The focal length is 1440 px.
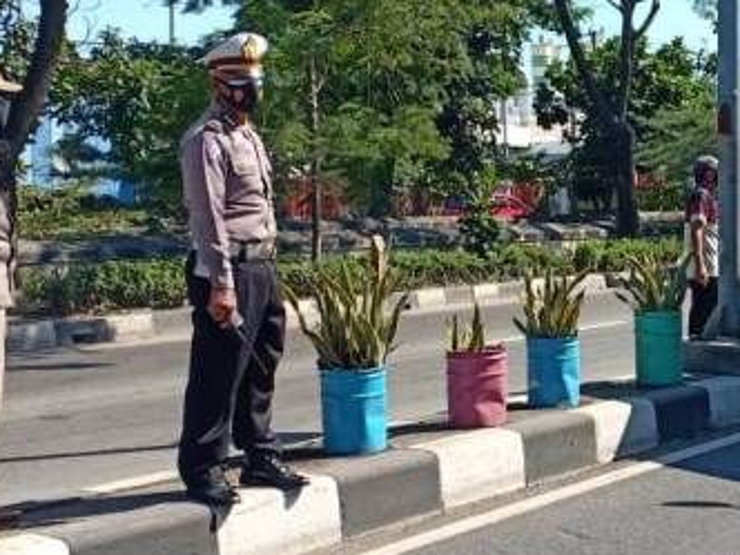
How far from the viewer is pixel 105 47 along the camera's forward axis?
97.8 ft

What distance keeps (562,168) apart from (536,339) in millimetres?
31614

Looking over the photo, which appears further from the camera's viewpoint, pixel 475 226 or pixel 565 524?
pixel 475 226

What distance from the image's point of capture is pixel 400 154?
18028 millimetres

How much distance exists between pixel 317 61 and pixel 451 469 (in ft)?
37.2

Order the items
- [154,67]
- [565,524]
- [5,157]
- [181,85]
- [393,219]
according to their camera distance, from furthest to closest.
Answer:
[393,219]
[154,67]
[181,85]
[565,524]
[5,157]

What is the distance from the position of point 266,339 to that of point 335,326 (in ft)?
2.52

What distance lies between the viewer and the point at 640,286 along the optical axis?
8.64 meters

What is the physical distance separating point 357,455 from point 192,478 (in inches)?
43.6

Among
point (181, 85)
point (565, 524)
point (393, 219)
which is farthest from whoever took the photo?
point (393, 219)

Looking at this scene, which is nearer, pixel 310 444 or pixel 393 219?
pixel 310 444

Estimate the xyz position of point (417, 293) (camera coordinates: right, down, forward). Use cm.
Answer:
(64, 21, 1910)

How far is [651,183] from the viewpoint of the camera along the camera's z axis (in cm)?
4076

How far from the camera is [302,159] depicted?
1750 centimetres

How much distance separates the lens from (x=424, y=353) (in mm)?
13362

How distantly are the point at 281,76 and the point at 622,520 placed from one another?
38.5 ft

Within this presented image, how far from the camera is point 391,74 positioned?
60.6ft

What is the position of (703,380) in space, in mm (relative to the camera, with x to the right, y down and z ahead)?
(2052, 635, 8772)

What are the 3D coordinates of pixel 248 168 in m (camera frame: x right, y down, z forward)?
(-0.48, -0.43, 5.73)

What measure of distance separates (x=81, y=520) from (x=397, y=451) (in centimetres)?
165

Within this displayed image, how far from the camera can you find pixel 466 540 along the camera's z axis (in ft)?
20.0

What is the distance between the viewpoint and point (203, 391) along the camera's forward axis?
5.69 meters

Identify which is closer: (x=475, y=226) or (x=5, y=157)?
(x=5, y=157)
